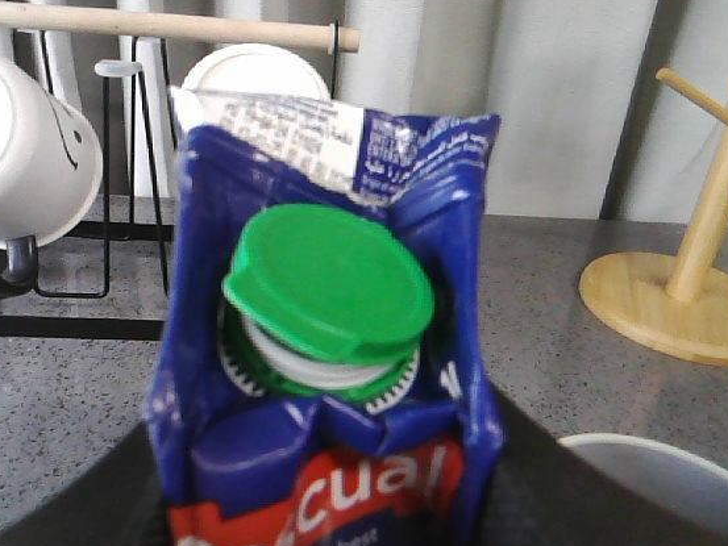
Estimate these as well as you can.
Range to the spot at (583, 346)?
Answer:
~16.8 in
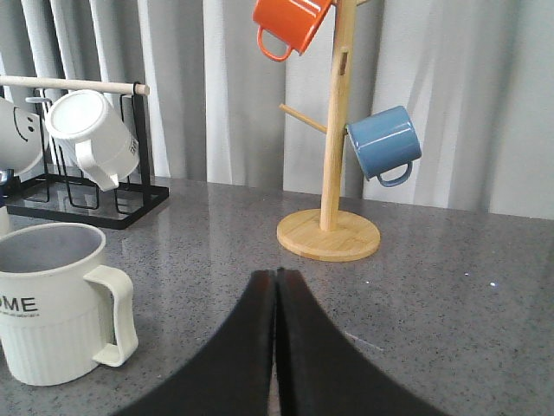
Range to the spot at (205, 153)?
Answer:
~29.9 in
